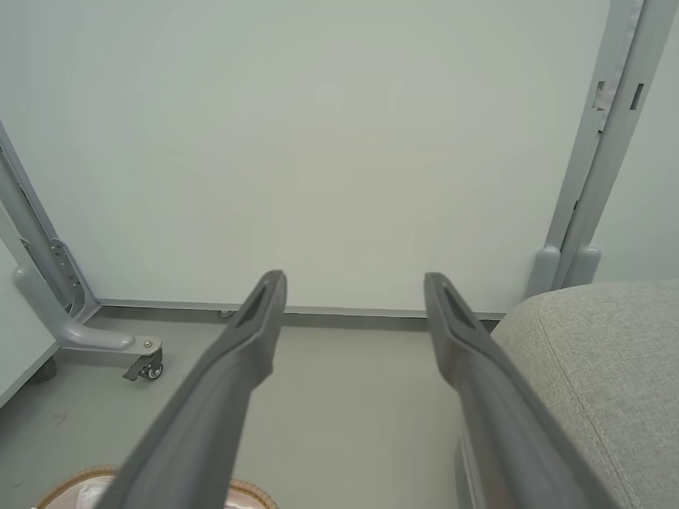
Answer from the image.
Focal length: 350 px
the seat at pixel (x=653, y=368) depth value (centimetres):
25.1
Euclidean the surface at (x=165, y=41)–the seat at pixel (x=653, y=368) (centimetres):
67.8
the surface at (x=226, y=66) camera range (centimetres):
50.6
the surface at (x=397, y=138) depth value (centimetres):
53.8
